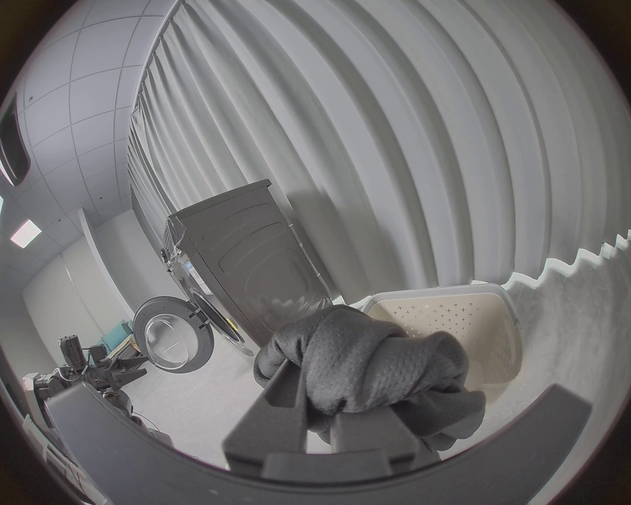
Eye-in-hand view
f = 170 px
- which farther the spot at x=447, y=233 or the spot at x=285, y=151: The spot at x=285, y=151.
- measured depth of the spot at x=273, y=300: 0.554 metres.
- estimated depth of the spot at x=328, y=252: 0.893 metres.
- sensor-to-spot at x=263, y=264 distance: 0.556 metres.
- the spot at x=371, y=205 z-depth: 0.737 metres.
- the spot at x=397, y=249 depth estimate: 0.745 metres.
